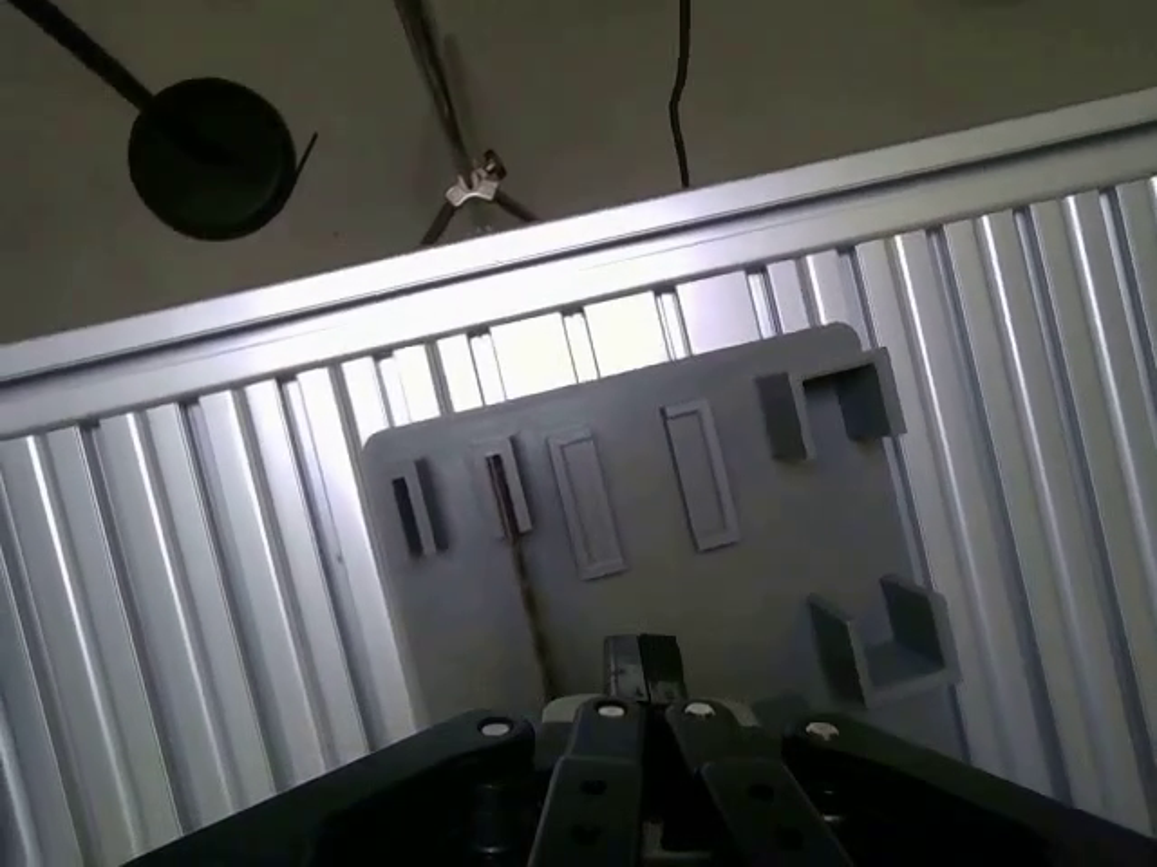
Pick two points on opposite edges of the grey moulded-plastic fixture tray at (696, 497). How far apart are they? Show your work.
True size ~ 20.6 cm
Opposite edges: (406, 634), (900, 526)
Size in pixels = sqrt((900 - 406)**2 + (634 - 526)**2) = 506 px
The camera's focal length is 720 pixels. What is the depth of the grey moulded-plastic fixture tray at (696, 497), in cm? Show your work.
Distance from the camera = focal length * true size / size in pixels = 720 * 20.6 / 506 = 29.3 cm
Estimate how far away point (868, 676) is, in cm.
27.0
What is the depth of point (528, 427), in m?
0.283
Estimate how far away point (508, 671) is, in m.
0.284
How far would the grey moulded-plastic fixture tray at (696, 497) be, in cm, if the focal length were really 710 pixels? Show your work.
Distance from the camera = focal length * true size / size in pixels = 710 * 20.6 / 506 = 28.9 cm
